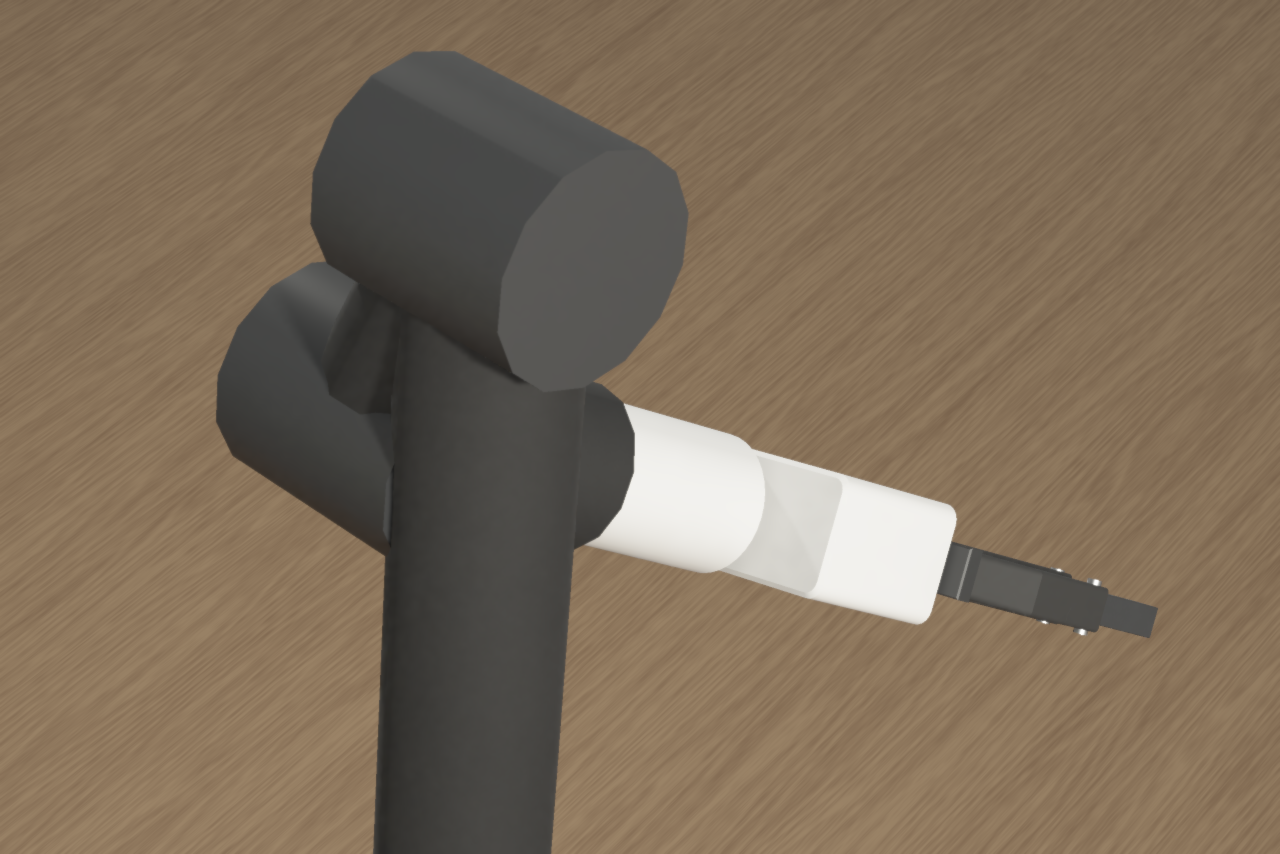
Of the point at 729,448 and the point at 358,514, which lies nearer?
the point at 358,514

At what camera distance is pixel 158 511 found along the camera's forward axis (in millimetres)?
2748

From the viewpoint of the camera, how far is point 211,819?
8.070ft

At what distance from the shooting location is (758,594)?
8.600 ft

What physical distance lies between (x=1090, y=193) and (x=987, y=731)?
717 mm

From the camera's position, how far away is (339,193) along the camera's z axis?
80.7cm

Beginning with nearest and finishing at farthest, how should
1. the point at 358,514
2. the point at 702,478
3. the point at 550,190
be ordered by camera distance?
the point at 550,190
the point at 358,514
the point at 702,478

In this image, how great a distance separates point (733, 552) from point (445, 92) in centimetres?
20.9

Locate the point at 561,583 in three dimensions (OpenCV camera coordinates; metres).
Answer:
(-0.020, 0.040, 0.857)

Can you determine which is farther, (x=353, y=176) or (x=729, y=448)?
(x=729, y=448)

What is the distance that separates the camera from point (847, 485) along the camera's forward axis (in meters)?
0.946

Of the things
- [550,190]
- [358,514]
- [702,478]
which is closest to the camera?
[550,190]

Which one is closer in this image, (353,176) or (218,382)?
(353,176)

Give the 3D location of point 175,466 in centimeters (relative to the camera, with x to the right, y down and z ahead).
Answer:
(-39.0, 3.3, 279.4)

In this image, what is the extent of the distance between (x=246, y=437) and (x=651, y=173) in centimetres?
15.2

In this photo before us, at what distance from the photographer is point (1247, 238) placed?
2960 mm

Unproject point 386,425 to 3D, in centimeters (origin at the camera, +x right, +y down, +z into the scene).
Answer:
(-6.4, 0.0, 84.6)

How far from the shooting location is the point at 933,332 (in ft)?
9.443

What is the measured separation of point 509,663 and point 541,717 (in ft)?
0.081

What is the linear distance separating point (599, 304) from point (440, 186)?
4.9 centimetres

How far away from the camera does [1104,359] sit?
2.833m

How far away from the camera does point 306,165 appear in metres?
3.144

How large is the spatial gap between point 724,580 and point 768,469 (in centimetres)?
167.4
